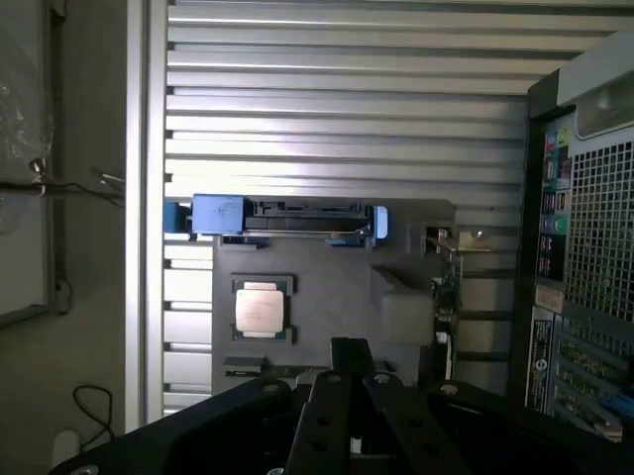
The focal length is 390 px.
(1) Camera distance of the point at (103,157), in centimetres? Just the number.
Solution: 120.2
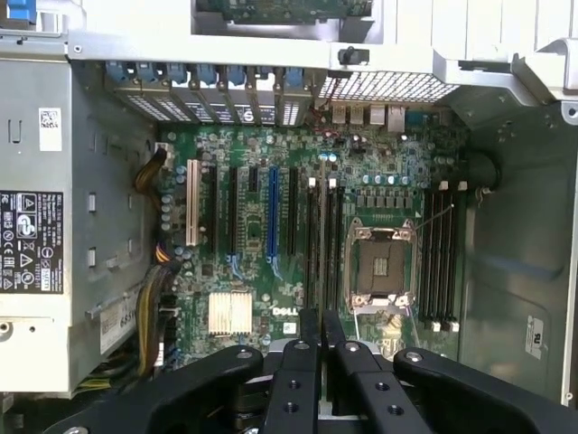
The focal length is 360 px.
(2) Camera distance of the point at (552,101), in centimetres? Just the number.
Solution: 23.4
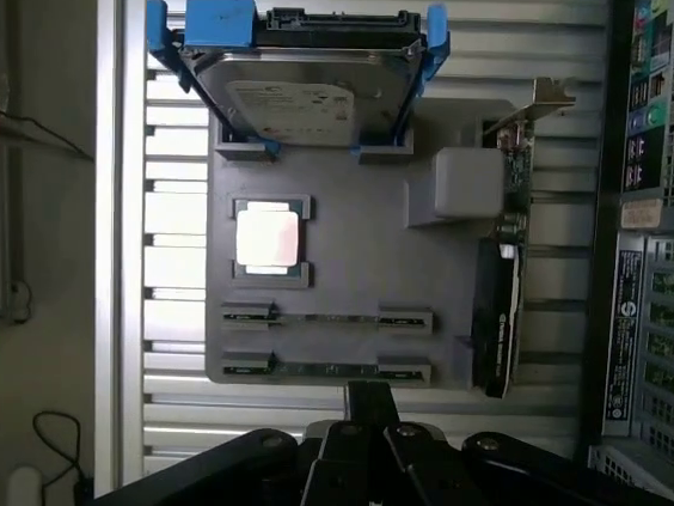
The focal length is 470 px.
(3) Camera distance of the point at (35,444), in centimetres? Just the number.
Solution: 121.6
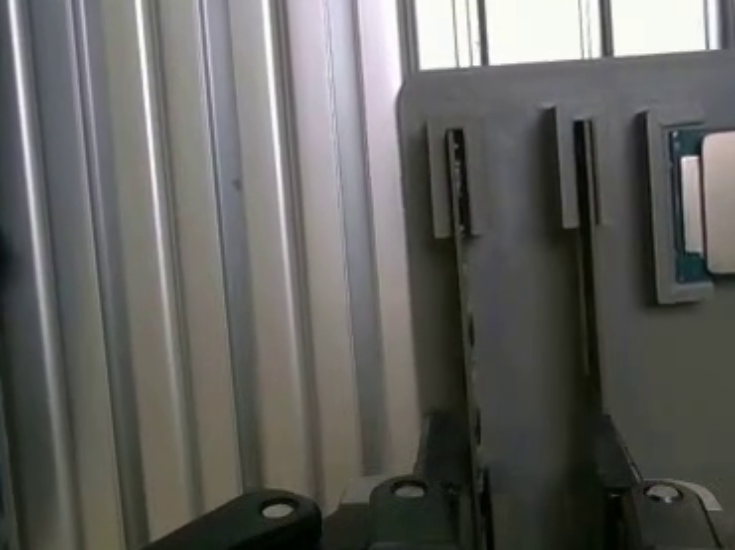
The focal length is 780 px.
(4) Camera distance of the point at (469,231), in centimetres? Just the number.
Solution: 22.0
